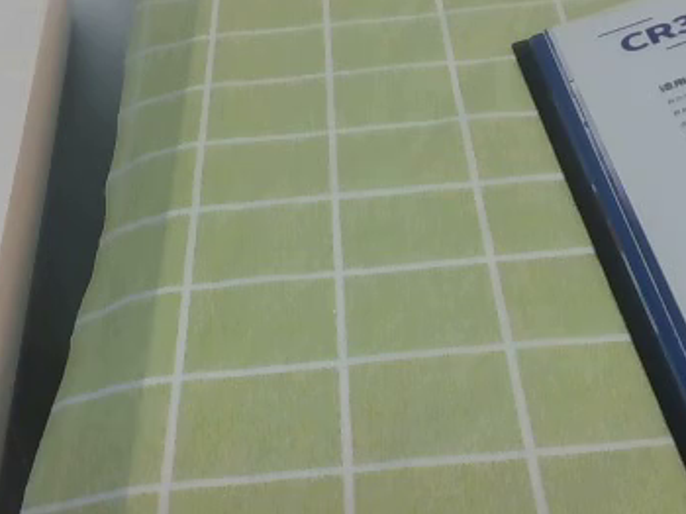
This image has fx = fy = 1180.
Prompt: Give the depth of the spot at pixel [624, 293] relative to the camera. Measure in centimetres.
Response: I'd estimate 35.8 centimetres.

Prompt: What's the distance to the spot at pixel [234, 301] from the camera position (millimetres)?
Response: It's 374 millimetres away.

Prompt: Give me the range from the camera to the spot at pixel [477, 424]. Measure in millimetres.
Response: It's about 325 millimetres away.

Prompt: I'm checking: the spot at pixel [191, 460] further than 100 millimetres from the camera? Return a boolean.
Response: True

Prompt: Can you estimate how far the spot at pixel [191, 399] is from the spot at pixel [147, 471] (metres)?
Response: The distance is about 0.027 metres.

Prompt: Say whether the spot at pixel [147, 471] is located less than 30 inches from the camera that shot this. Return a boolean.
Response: True

